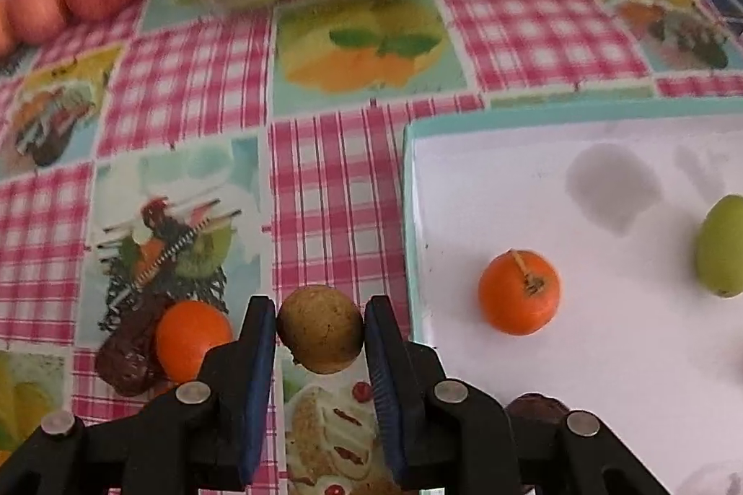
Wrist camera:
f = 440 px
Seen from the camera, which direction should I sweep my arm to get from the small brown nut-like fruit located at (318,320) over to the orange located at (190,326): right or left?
left

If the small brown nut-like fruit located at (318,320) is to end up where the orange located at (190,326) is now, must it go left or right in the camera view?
left

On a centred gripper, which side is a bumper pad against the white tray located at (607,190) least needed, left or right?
left

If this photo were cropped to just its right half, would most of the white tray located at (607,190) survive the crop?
yes

